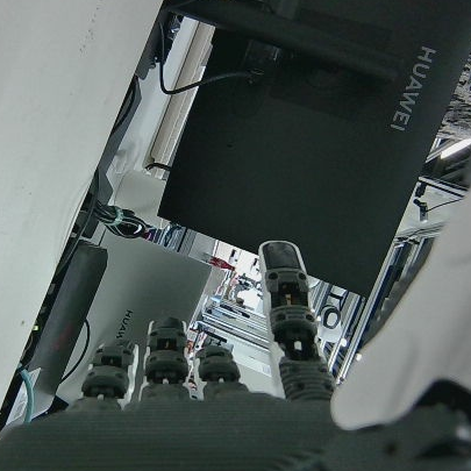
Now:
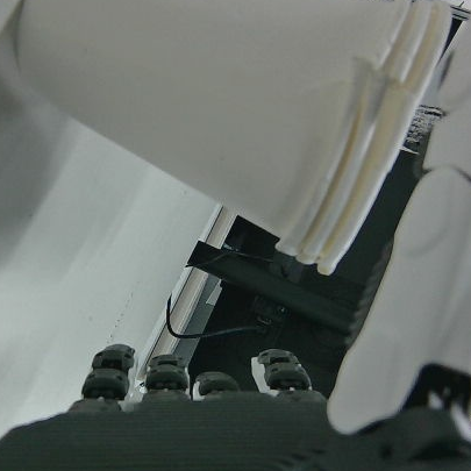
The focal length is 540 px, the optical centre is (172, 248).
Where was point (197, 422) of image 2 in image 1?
on the gripper
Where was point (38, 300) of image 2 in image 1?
out of view
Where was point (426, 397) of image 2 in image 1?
on the gripper
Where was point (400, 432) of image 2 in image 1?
on the gripper
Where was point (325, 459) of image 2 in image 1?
on the gripper
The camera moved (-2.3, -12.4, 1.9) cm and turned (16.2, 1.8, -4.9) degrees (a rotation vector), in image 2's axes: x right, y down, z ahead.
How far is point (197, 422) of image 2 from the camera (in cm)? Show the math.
In image 1: it moves with the camera, so can't triangulate
Depth by eye ≈ 9.1 cm
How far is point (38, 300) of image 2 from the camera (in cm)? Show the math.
In image 1: out of view, so can't triangulate
Depth by eye ≈ 26.3 cm
